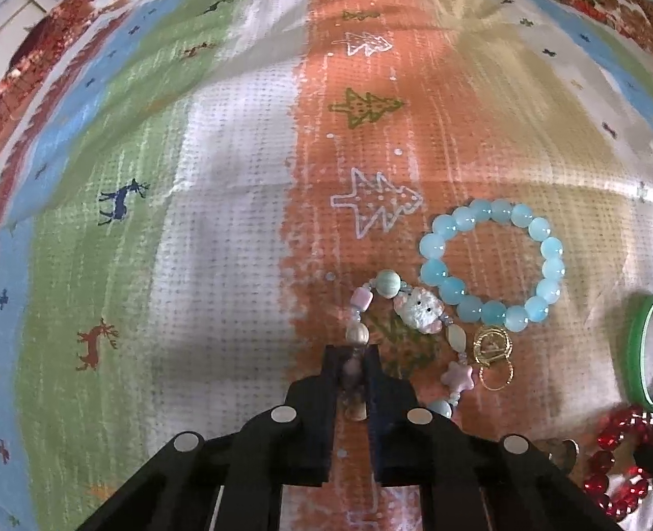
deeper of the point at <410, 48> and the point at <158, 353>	The point at <410, 48>
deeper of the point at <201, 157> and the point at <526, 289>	The point at <201, 157>
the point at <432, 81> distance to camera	172 mm
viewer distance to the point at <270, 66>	182 mm
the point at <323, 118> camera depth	162 mm
